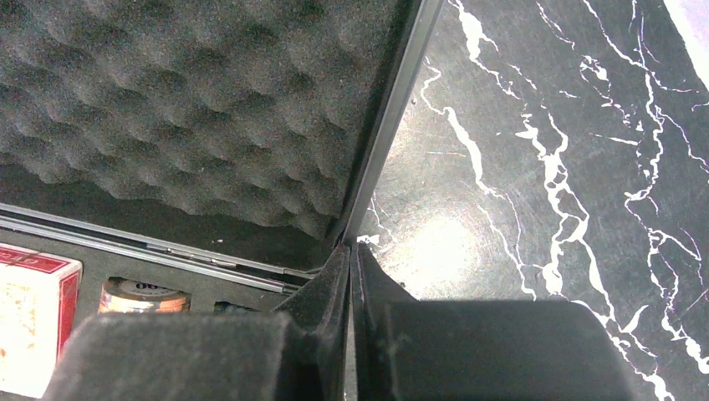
Please estimate how far the red deck @ x=33, y=309 lies from point x=524, y=290.
26.2 cm.
Camera distance of the red deck @ x=33, y=309?
15.7 cm.
What's the distance from my viewpoint to point x=7, y=261?
15.5 cm.
